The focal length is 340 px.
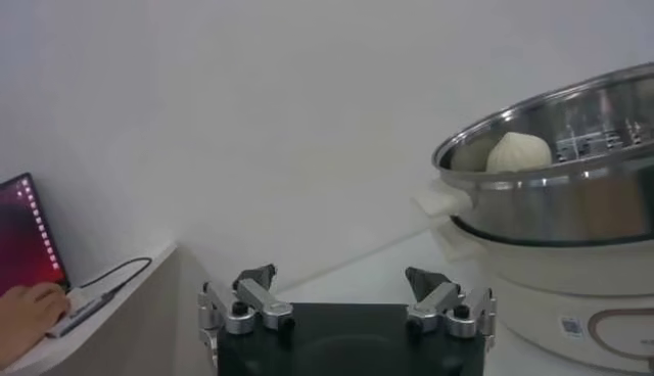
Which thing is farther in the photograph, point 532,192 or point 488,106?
point 488,106

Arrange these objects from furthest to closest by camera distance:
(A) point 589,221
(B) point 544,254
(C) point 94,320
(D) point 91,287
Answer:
(D) point 91,287 → (C) point 94,320 → (B) point 544,254 → (A) point 589,221

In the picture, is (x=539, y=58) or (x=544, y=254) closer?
(x=544, y=254)

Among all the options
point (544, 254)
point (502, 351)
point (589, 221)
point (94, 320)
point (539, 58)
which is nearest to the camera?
point (589, 221)

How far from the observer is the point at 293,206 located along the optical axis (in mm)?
709

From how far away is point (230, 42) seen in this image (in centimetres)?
63.1

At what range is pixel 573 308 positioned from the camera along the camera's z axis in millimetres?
315

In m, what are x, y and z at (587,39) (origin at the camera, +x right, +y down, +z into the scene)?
(0.499, -0.289, 0.642)

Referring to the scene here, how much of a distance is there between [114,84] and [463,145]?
25.38 inches

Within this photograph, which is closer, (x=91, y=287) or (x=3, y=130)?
(x=91, y=287)

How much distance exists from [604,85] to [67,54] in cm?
88.6

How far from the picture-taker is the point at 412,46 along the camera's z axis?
64.0 cm

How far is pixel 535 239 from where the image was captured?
0.304 metres

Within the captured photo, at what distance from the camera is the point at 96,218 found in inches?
28.14

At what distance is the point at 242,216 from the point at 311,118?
251 millimetres

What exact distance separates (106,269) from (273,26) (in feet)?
2.054

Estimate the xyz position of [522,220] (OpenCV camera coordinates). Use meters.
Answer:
(0.178, 0.028, 0.306)

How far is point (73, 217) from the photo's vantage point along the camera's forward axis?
2.345ft

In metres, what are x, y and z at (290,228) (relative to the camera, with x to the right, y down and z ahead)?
(-0.081, 0.083, 0.720)

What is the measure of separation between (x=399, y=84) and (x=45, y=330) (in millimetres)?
688

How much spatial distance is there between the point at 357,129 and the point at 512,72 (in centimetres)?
32.4

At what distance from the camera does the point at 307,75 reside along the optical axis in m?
0.647

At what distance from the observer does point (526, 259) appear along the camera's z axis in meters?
0.321
